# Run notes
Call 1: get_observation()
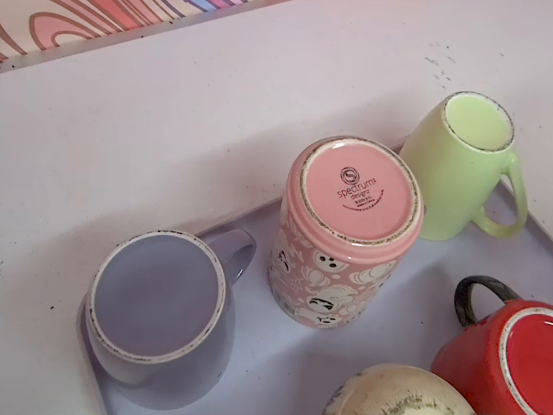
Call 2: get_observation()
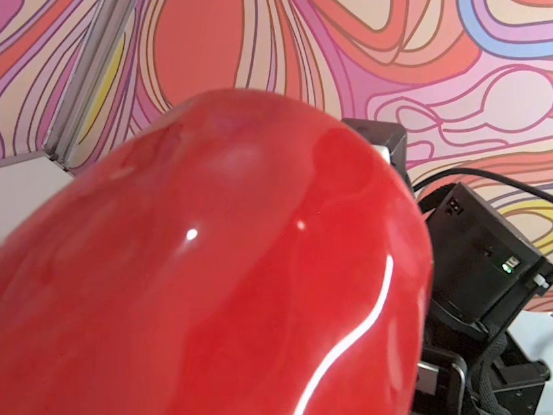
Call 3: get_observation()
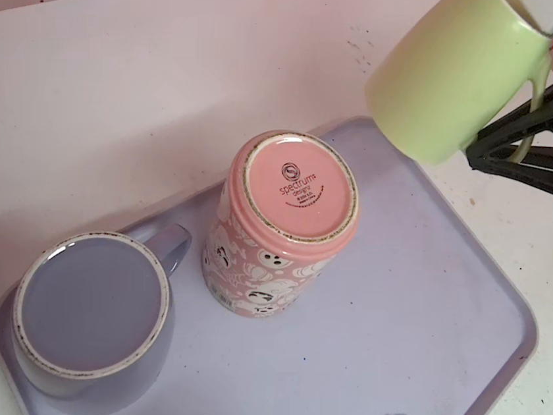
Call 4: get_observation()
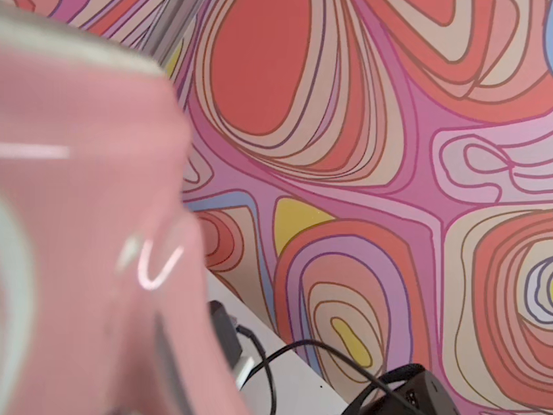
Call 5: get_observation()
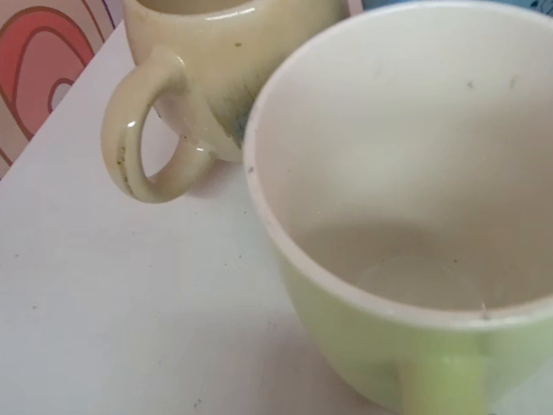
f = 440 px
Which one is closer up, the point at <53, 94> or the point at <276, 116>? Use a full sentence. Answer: Depth-wise, of the point at <53, 94> and the point at <276, 116>, the nearer is the point at <276, 116>.
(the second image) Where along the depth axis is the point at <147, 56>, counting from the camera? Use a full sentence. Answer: Seen from the camera, the point at <147, 56> lies at a depth of 738mm.
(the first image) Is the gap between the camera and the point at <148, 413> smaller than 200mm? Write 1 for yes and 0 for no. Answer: 0
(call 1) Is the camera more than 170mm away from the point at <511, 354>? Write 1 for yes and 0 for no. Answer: 1
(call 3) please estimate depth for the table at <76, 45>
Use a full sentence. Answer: The distance from the camera to the table at <76, 45> is 419mm.
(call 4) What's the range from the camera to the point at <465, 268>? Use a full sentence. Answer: Seen from the camera, the point at <465, 268> lies at a depth of 637mm.
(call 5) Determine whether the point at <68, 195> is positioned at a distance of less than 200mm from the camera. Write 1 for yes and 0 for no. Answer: 0
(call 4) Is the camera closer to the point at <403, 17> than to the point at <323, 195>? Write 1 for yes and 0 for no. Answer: 1
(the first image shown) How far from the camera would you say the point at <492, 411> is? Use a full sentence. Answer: The camera sees the point at <492, 411> at a depth of 249mm.
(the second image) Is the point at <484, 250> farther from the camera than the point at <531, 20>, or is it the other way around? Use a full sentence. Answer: Of the point at <484, 250> and the point at <531, 20>, the more remote from the camera is the point at <531, 20>.
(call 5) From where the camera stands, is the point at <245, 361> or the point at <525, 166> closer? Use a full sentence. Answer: Between the point at <245, 361> and the point at <525, 166>, the one more in the foreground is the point at <525, 166>.
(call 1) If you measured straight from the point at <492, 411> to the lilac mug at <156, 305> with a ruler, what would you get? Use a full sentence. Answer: The distance of the point at <492, 411> from the lilac mug at <156, 305> is about 199mm.
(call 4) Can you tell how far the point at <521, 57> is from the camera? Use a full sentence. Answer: The estimated depth of the point at <521, 57> from the camera is 553mm.
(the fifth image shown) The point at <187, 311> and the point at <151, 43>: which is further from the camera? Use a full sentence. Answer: Between the point at <187, 311> and the point at <151, 43>, the object deeper in the scene is the point at <187, 311>.
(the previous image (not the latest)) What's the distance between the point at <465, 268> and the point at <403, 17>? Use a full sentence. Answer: The distance of the point at <465, 268> from the point at <403, 17> is about 347mm.
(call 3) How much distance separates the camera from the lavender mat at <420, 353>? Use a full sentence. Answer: Looking through the camera, the lavender mat at <420, 353> is about 370mm away.
